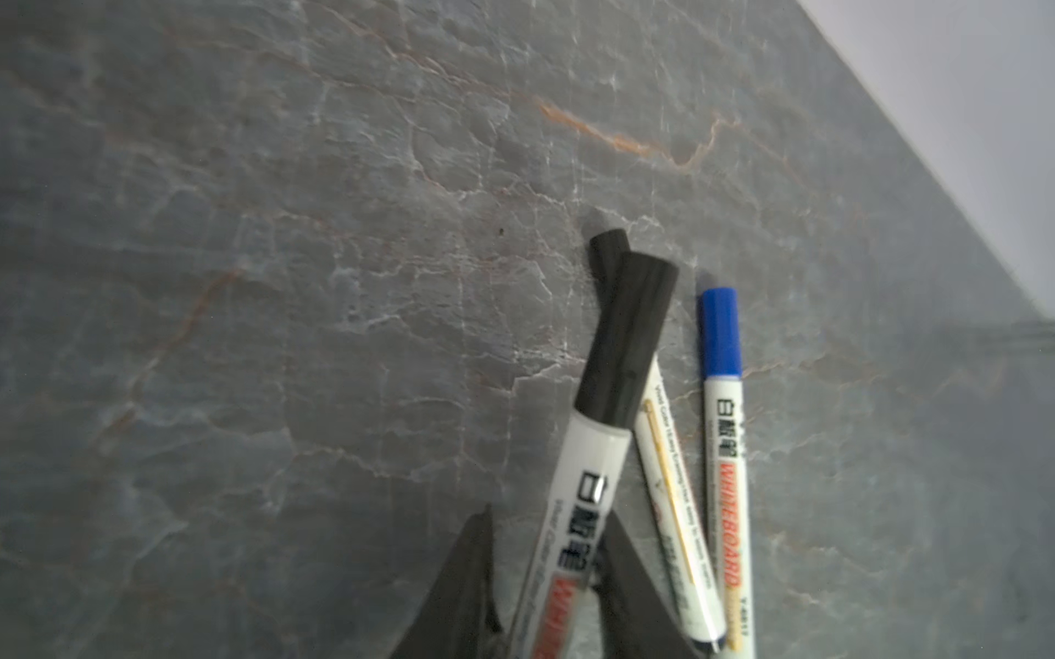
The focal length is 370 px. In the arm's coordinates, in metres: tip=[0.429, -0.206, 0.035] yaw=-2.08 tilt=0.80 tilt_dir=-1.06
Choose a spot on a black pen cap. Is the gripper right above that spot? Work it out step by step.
Black pen cap: pixel (610, 243)
Where the gripper would land: (531, 538)
Error right in the picture ≈ 0.033 m
Error up in the picture ≈ 0.082 m
Picture right, in the arm's axes = (cos(yaw), sin(yaw)) = (cos(-2.08), sin(-2.08)) = (-0.487, -0.873)
Picture up, in the arm's axes = (-sin(yaw), cos(yaw)) = (0.873, -0.487)
Move = error right × picture right + error up × picture up = 0.033 × (-0.487, -0.873) + 0.082 × (0.873, -0.487) = (0.056, -0.069) m
Target = tip + move = (0.429, -0.206) + (0.056, -0.069) = (0.485, -0.275) m
Length of the move = √(0.056² + (-0.069)²) = 0.089 m
Lined up (within 0.02 m)? 0.089 ≥ 0.02, so no
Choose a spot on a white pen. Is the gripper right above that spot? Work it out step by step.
White pen: pixel (723, 372)
Where the gripper would land: (531, 538)
Error right in the picture ≈ 0.088 m
Error up in the picture ≈ 0.043 m
Picture right, in the arm's axes = (cos(yaw), sin(yaw)) = (cos(-2.08), sin(-2.08)) = (-0.487, -0.873)
Picture up, in the arm's axes = (-sin(yaw), cos(yaw)) = (0.873, -0.487)
Move = error right × picture right + error up × picture up = 0.088 × (-0.487, -0.873) + 0.043 × (0.873, -0.487) = (-0.005, -0.098) m
Target = tip + move = (0.429, -0.206) + (-0.005, -0.098) = (0.424, -0.304) m
Length of the move = √((-0.005)² + (-0.098)²) = 0.098 m
Lined up (within 0.02 m)? 0.098 ≥ 0.02, so no
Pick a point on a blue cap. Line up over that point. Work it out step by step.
Blue cap: pixel (720, 323)
Where the gripper would land: (531, 538)
Error right in the picture ≈ 0.090 m
Error up in the picture ≈ 0.061 m
Picture right, in the arm's axes = (cos(yaw), sin(yaw)) = (cos(-2.08), sin(-2.08)) = (-0.487, -0.873)
Picture up, in the arm's axes = (-sin(yaw), cos(yaw)) = (0.873, -0.487)
Move = error right × picture right + error up × picture up = 0.090 × (-0.487, -0.873) + 0.061 × (0.873, -0.487) = (0.009, -0.108) m
Target = tip + move = (0.429, -0.206) + (0.009, -0.108) = (0.438, -0.314) m
Length of the move = √(0.009² + (-0.108)²) = 0.108 m
Already lined up (within 0.02 m)? 0.108 ≥ 0.02, so no
